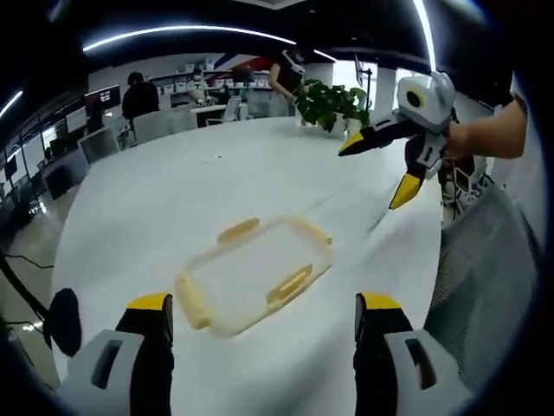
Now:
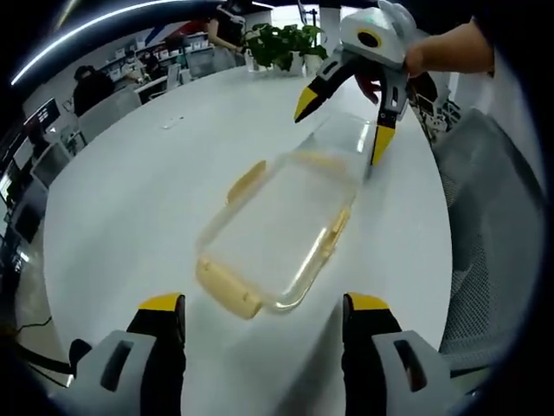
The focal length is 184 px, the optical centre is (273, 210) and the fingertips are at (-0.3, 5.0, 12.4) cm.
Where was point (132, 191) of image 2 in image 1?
[156, 204]
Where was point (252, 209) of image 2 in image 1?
[235, 254]
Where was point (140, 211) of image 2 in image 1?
[156, 223]
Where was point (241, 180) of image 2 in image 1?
[232, 230]
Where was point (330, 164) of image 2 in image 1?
[319, 236]
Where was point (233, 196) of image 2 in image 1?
[222, 240]
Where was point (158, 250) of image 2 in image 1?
[157, 257]
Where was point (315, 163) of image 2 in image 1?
[306, 232]
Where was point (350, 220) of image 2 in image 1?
[312, 286]
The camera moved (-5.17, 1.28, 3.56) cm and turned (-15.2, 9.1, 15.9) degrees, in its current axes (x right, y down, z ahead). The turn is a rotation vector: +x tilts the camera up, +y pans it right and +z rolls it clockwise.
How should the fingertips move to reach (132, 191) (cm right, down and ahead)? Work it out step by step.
Same point in image 1: (156, 204)
Lens distortion: too large to triangulate
Estimated depth ≈ 22.6 cm
Right of the camera ≈ -22.3 cm
Down from the camera ≈ -2.9 cm
From the fingertips = (right, down, depth) - fingertips = (-22.3, -2.9, 22.6) - (-0.3, 5.0, 12.4) = (-22.0, -7.9, 10.2) cm
Would closing now pinch that exact spot? no
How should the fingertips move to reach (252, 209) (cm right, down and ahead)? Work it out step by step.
Same point in image 1: (235, 254)
Lens distortion: small
Corrected for the turn = (235, 254) rotated by (15.2, -9.1, -15.9) degrees = (213, 218)
Shift in x = 213 - 252 = -39 px
Pixels from centre = 213 - 273 = -60 px
Depth = (focal length * move right - pixels from centre * move ahead) / shift = (184 * (-5.17) - (-60) * 3.56) / (-39) = (-951.28 - (-213.6)) / (-39) = -737.68 / (-39) = 18.9 cm
Right of the camera = (x - centre x) * depth / focal length = (252 - 273) * 18.9 / 184 = -2.2 cm
Down from the camera = (y - centre y) * depth / focal length = (209 - 210) * 18.9 / 184 = -0.1 cm
From the fingertips = (right, down, depth) - fingertips = (-2.2, -0.1, 18.9) - (-0.3, 5.0, 12.4) = (-1.9, -5.1, 6.5) cm
Would closing now pinch that exact spot? no
